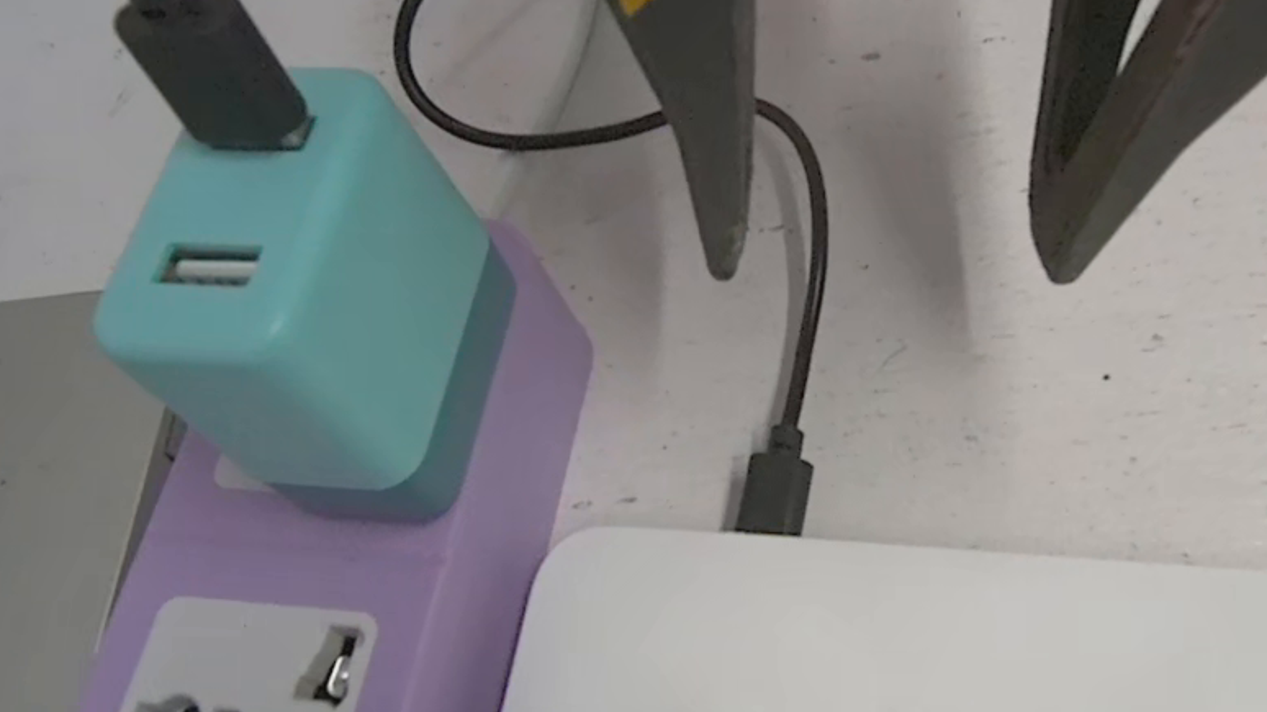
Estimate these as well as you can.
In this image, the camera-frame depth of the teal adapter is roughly 0.124 m.
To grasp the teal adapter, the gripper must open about 0.048 m.
